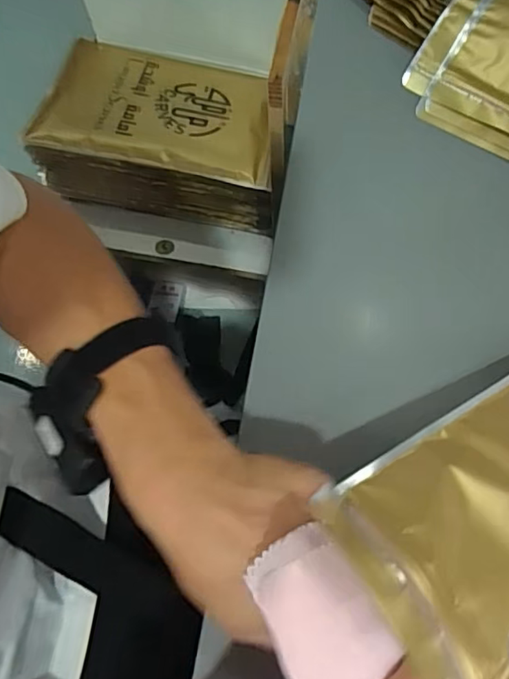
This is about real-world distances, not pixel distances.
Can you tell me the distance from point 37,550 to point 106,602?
62mm

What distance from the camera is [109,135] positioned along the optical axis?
0.786 meters

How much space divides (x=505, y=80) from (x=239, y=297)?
29.97 inches

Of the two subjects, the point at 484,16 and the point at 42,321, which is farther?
the point at 484,16

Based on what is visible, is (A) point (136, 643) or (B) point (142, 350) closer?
(B) point (142, 350)

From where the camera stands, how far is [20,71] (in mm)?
1649

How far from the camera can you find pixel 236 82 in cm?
83.2

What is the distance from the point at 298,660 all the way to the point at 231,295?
3.039ft

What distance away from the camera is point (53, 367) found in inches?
12.91

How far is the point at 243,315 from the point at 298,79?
68.7 centimetres

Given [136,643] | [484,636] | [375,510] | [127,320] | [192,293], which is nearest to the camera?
[484,636]

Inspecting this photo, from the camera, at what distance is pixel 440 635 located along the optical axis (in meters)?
0.260

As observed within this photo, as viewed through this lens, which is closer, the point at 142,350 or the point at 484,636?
the point at 484,636

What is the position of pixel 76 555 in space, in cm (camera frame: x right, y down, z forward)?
(-12.1, 14.9, 42.7)

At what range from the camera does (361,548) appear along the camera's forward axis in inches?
11.30

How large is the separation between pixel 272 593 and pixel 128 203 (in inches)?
27.85

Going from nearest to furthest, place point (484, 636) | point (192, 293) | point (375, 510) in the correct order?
point (484, 636) < point (375, 510) < point (192, 293)

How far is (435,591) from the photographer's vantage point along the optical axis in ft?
0.886

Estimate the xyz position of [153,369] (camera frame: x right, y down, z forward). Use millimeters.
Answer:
(-54, 15, 321)

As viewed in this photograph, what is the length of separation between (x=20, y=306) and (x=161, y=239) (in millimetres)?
554

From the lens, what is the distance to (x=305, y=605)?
0.871 feet

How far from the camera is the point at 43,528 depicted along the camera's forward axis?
1.391ft

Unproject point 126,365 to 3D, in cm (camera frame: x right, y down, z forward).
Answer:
(-6.9, 1.3, 32.0)
